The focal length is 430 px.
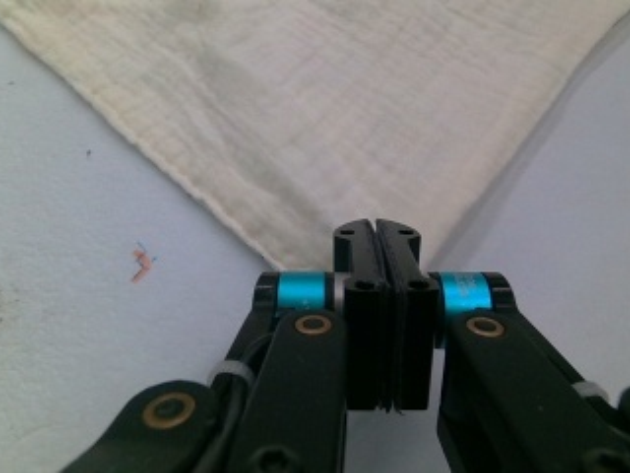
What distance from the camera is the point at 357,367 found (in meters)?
0.080

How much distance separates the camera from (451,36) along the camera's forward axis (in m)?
0.174

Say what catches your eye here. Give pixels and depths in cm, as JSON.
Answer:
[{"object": "cloth", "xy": [327, 97], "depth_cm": 16.2}]

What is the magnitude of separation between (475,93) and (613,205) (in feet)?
0.202

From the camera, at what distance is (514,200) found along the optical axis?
135 millimetres

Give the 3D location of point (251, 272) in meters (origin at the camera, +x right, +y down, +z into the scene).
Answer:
(-0.019, 0.011, 0.129)

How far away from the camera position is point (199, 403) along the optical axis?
0.058 m

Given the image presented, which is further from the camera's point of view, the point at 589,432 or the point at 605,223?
the point at 605,223

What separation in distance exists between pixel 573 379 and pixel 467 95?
12.2 cm

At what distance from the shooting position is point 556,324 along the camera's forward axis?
115 mm

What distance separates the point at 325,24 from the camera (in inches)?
7.22

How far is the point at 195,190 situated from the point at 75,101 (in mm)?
71

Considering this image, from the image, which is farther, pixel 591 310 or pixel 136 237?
pixel 136 237

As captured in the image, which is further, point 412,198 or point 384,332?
point 412,198

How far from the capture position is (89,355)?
0.397 feet

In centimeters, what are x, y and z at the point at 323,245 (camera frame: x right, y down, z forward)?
(0.3, 0.3, 13.2)

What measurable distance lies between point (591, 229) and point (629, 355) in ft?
0.126

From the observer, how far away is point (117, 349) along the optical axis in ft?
0.398
